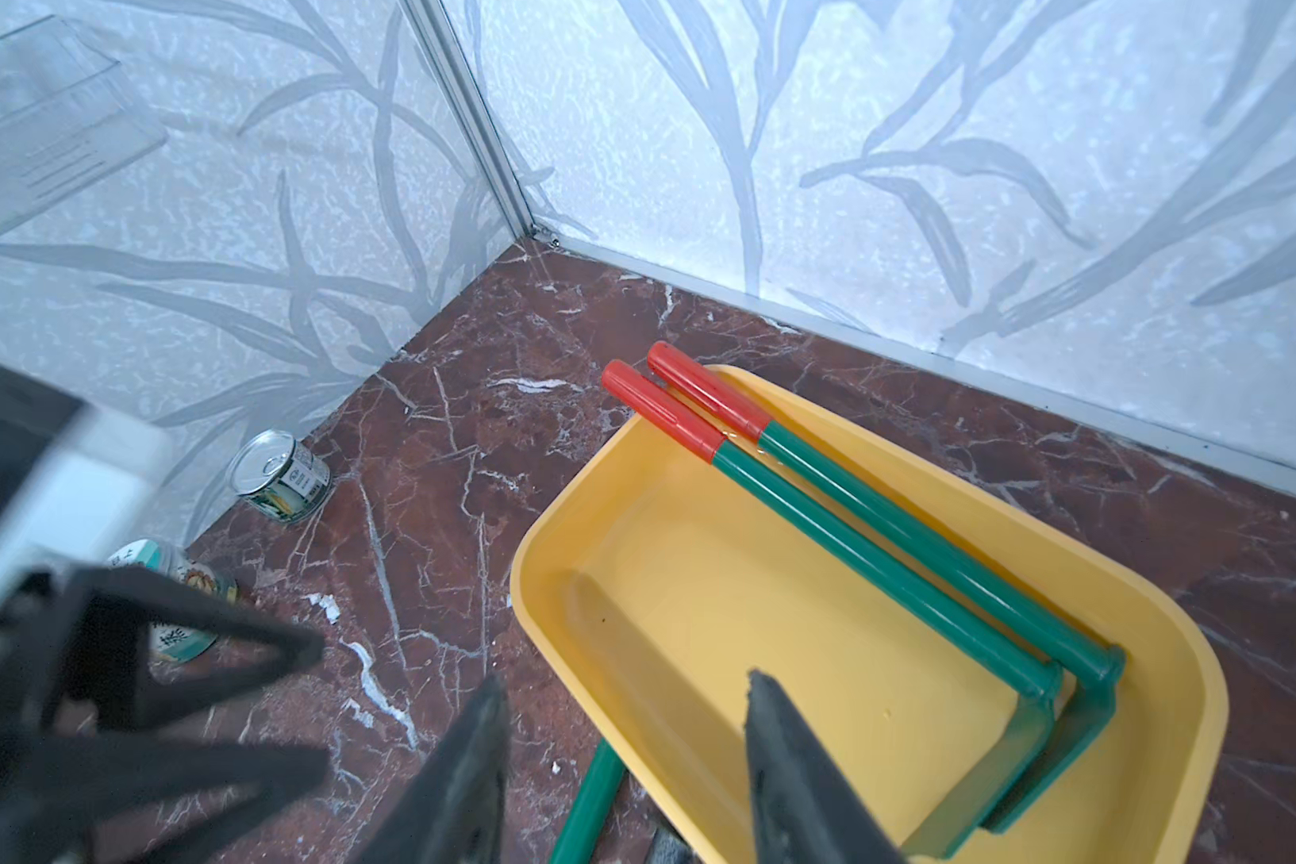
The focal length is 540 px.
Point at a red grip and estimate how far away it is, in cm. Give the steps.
Position in the image: (622, 379)
Opposite edges: (606, 369), (717, 449)
Span in pixels = sqrt((717 - 606)**2 + (449 - 369)**2) = 137 px
Real span ~ 10.8 cm
Distance from the camera = focal length * real span / span in pixels = 540 * 10.8 / 137 = 42.6 cm
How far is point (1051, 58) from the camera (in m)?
0.318
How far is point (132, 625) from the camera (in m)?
0.196
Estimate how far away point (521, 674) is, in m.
0.415
